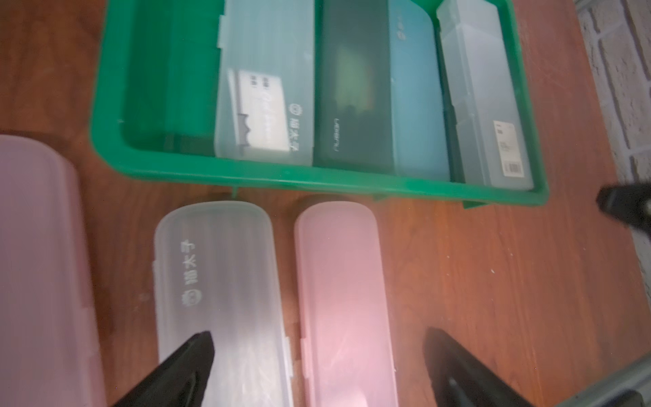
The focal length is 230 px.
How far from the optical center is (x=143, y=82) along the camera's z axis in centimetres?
12.7

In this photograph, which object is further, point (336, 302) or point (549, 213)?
point (549, 213)

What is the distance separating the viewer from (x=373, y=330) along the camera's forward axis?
0.19m

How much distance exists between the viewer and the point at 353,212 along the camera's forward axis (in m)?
0.20

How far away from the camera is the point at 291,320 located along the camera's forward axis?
0.18 metres

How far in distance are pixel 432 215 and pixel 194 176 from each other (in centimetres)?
23.5

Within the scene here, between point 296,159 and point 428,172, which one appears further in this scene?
point 428,172

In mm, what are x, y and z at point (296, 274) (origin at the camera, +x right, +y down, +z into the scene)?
(-20, 51, 188)

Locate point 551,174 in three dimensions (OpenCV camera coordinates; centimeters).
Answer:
(36.7, -5.2, 36.1)

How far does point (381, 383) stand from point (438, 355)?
0.416 ft

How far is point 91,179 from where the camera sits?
0.15 meters

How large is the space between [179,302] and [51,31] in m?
0.19

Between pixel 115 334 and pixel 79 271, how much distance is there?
4.2cm

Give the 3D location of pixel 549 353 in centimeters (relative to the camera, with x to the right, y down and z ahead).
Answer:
(29.3, 17.2, 29.0)

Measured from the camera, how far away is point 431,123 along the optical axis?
0.795ft

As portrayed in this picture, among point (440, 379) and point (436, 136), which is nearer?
point (440, 379)

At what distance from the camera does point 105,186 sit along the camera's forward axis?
0.490 feet

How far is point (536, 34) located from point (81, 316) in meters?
0.71

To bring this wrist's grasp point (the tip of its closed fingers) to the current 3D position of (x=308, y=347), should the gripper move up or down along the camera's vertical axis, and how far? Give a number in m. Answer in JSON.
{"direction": "down", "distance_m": 0.046}

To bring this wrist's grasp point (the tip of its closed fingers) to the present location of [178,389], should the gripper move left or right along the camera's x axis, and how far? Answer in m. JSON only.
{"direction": "left", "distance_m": 0.043}

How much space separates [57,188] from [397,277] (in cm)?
25.5

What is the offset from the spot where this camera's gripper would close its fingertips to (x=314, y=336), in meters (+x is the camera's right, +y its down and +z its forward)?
(-0.005, 0.039, 0.077)

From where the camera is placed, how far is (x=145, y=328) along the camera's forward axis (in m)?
0.14

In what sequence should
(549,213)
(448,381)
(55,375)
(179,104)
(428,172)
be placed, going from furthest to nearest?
1. (549,213)
2. (428,172)
3. (179,104)
4. (55,375)
5. (448,381)

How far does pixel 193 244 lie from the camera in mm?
148

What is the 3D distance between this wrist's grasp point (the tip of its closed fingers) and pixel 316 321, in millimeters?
85

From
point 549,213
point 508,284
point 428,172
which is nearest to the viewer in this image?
point 428,172
